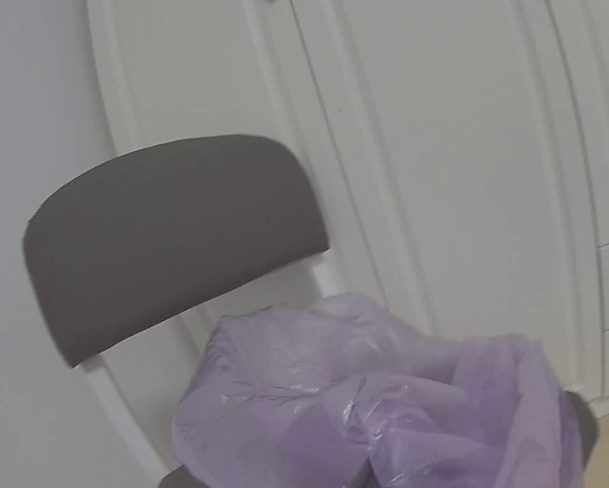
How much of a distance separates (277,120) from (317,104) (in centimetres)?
6.9

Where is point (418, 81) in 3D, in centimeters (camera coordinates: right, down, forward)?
(16.0, -25.3, 46.6)

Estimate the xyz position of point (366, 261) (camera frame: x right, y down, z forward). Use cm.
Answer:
(10.1, 2.9, 54.9)

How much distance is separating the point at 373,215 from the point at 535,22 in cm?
41.9

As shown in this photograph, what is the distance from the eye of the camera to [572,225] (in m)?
0.44

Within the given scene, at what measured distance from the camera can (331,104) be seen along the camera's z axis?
50.8 centimetres

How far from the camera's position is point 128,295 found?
14.88 inches

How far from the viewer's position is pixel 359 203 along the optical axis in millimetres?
531

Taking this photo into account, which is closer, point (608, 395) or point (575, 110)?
point (575, 110)

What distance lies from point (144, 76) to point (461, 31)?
21.40 inches

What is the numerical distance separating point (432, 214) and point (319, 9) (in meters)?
0.38

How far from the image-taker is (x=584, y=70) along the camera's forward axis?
0.38 meters

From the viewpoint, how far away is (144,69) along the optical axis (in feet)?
1.89

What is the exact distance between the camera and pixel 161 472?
0.37m

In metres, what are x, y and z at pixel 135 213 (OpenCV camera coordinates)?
(-0.202, -0.037, 0.397)

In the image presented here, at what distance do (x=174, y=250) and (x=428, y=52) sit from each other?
451 millimetres

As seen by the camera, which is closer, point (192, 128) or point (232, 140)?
point (232, 140)

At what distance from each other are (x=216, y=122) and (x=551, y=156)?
0.56 m

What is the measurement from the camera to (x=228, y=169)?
1.497 feet

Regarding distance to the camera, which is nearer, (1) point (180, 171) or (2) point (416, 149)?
(1) point (180, 171)

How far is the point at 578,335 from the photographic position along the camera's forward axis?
18.74 inches
